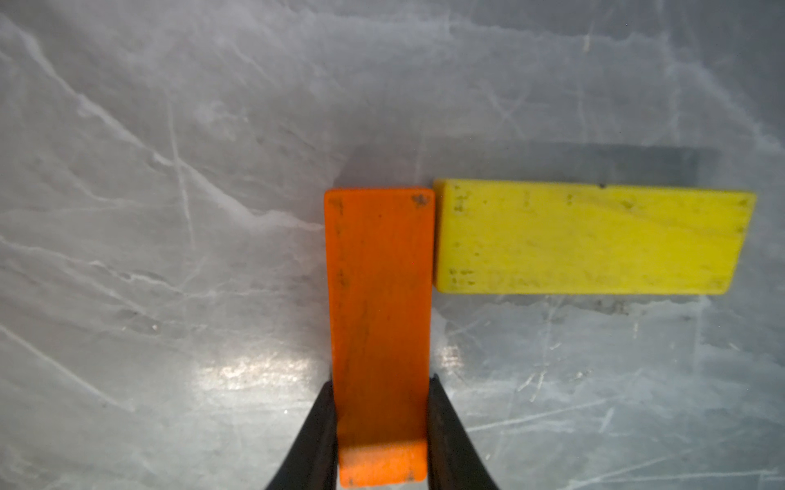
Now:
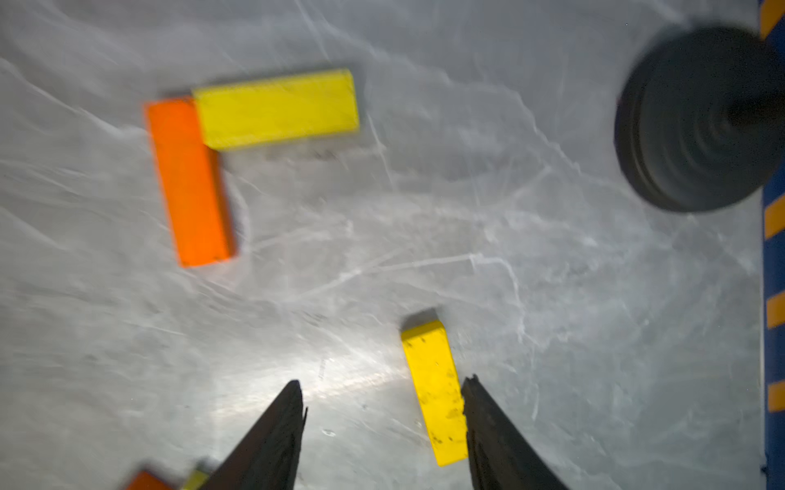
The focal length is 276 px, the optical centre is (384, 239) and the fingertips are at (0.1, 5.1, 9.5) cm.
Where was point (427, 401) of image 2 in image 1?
out of view
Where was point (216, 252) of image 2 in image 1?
[411, 473]
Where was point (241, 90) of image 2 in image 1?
[538, 193]
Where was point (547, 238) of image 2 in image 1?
out of view
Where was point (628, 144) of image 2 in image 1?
out of view
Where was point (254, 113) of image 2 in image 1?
[552, 244]
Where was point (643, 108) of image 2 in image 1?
out of view
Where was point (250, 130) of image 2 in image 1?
[530, 275]
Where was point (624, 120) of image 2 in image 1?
out of view
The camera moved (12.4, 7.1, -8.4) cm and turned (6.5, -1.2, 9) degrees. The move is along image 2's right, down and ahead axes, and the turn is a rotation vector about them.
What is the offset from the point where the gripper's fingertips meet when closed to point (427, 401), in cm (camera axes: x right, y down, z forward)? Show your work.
Same point in image 1: out of view, so can't triangulate
Estimated depth ≈ 18.7 cm
Right of the camera ≈ 2.9 cm
Down from the camera ≈ 10.3 cm
Offset = (right, down, depth) - fingertips = (2.9, 10.3, 18.7) - (0.1, 5.1, 9.5) = (2.8, 5.2, 9.2) cm
Between the fingers? no
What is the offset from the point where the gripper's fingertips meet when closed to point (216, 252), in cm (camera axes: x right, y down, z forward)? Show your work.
Same point in image 1: (411, 473)
Lens distortion: small
Without the rotation = (411, 473) rotated by (-6.5, 1.2, -9) degrees = (463, 525)
Parallax in y = 525 - 252 = 273 px
Pixels from centre = 525 - 239 = 286 px
Depth = (focal length * move down - pixels from centre * move ahead) / parallax = (276 * 7.1 - 286 * (-8.4)) / 273 = (1959.6 - (-2402.4)) / 273 = 4362 / 273 = 16.0 cm
Right of the camera = (x - centre x) * depth / focal length = (216 - 384) * 16.0 / 276 = -9.7 cm
Down from the camera = (y - centre y) * depth / focal length = (252 - 239) * 16.0 / 276 = 0.8 cm
Offset = (right, down, depth) - fingertips = (-9.7, 0.8, 16.0) - (0.1, 5.1, 9.5) = (-9.8, -4.3, 6.5) cm
Between the fingers? no
